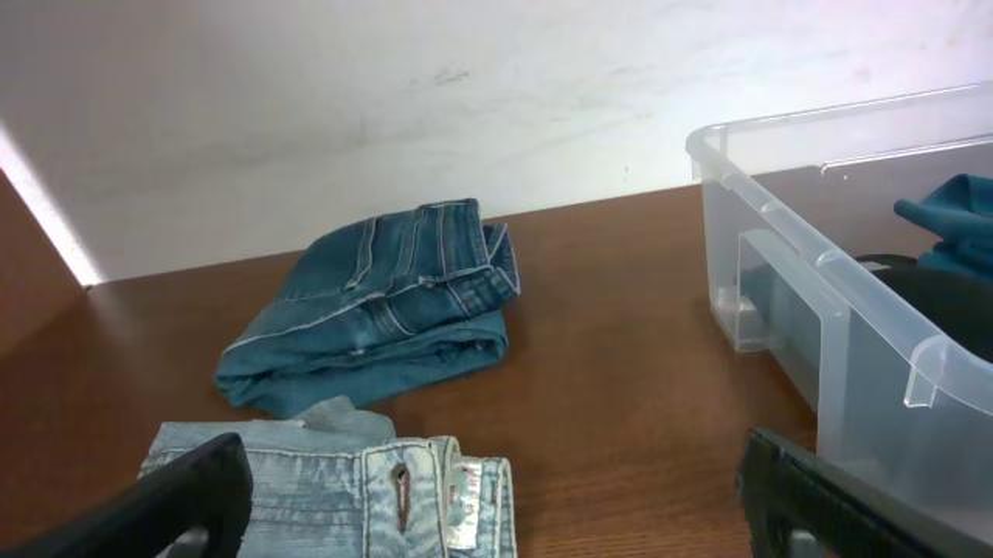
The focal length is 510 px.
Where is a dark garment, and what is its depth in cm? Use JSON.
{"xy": [380, 323], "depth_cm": 37.3}
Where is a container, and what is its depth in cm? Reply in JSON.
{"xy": [804, 172], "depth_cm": 36.2}
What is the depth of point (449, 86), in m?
0.565
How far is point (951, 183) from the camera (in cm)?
35.4
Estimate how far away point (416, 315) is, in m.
0.375
